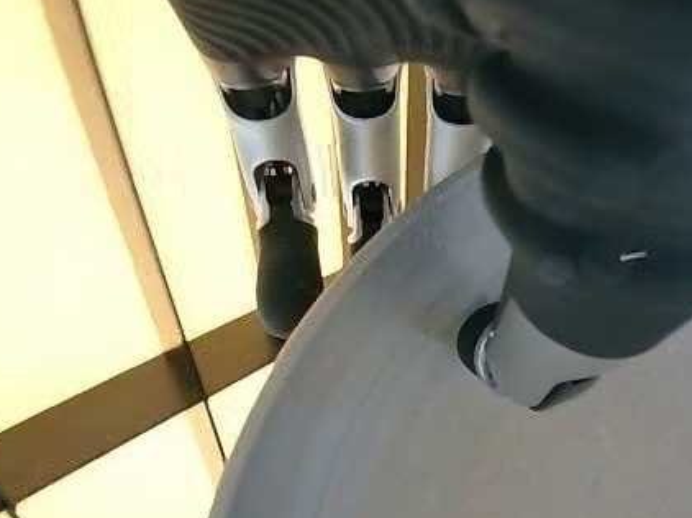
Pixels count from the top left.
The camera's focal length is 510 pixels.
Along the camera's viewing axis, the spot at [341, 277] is 10.4 centimetres out.
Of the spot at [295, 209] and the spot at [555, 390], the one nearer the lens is the spot at [555, 390].
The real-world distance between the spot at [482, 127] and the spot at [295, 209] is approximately 9.3 centimetres.
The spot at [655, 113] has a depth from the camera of 4.9 centimetres.
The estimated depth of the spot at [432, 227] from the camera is 10.9 centimetres.
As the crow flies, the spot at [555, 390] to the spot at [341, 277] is 4.7 centimetres.
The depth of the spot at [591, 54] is 4.9 centimetres.
